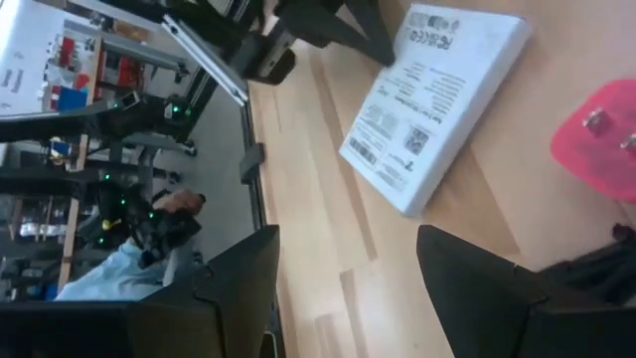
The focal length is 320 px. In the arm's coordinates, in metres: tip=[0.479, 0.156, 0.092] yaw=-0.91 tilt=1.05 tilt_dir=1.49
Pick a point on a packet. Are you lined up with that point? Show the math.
Packet: pixel (437, 99)
Spot straight below the gripper: (491, 247)
Gap right in the picture ≈ -0.011 m
Gap up in the picture ≈ 0.085 m
Picture right, in the arm's axes = (cos(yaw), sin(yaw)) = (cos(-0.91), sin(-0.91)) = (0.614, -0.790)
Picture up, in the arm's axes = (-sin(yaw), cos(yaw)) = (0.790, 0.614)
Move = gap right * picture right + gap up * picture up = -0.011 * (0.614, -0.790) + 0.085 * (0.790, 0.614) = (0.060, 0.061) m
New position = tip + move = (0.479, 0.156) + (0.060, 0.061) = (0.539, 0.217) m
Distance to move = sqrt(0.060^2 + 0.061^2) = 0.086 m
Lined up (within 0.02 m)? 0.086 >= 0.02, so no
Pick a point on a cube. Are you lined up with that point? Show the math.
Cube: pixel (595, 120)
Spot straight below the gripper: (491, 247)
Gap right in the picture ≈ 0.060 m
Gap up in the picture ≈ 0.037 m
Picture right, in the arm's axes = (cos(yaw), sin(yaw)) = (cos(-0.91), sin(-0.91)) = (0.614, -0.790)
Picture up, in the arm's axes = (-sin(yaw), cos(yaw)) = (0.790, 0.614)
Move = gap right * picture right + gap up * picture up = 0.060 * (0.614, -0.790) + 0.037 * (0.790, 0.614) = (0.066, -0.025) m
New position = tip + move = (0.479, 0.156) + (0.066, -0.025) = (0.545, 0.131) m
Distance to move = sqrt(0.066^2 + (-0.025)^2) = 0.071 m
Lined up (within 0.02 m)? 0.071 >= 0.02, so no
